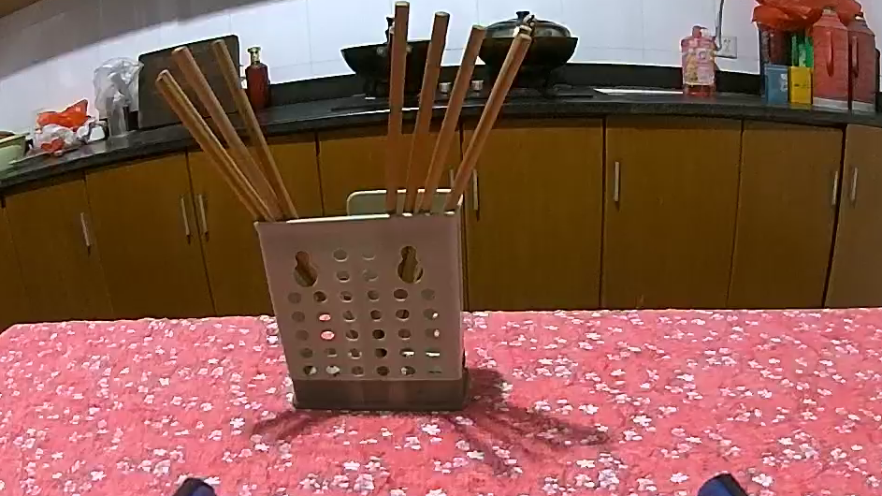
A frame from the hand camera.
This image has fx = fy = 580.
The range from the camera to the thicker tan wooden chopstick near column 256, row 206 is 34.7 centimetres.
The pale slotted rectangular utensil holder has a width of 12.8 centimetres.
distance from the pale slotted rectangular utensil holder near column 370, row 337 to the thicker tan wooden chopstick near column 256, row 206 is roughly 11.6 centimetres
